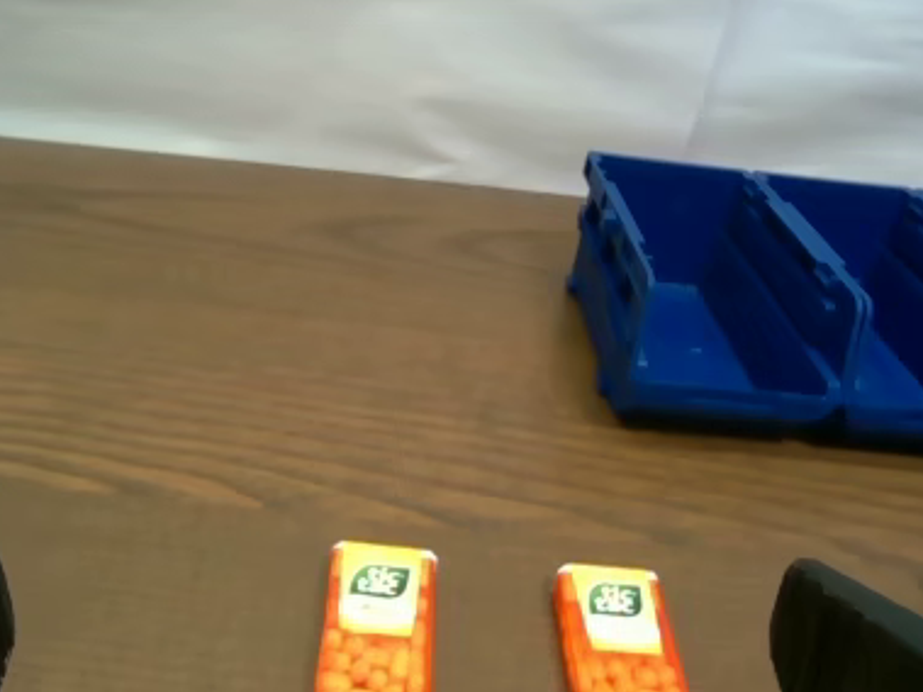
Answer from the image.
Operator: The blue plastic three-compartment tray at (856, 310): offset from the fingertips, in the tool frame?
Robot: 19.4 centimetres right, 7.7 centimetres down, 24.9 centimetres forward
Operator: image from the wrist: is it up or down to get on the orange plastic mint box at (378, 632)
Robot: down
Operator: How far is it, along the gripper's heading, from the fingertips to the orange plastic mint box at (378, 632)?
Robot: 11.6 centimetres
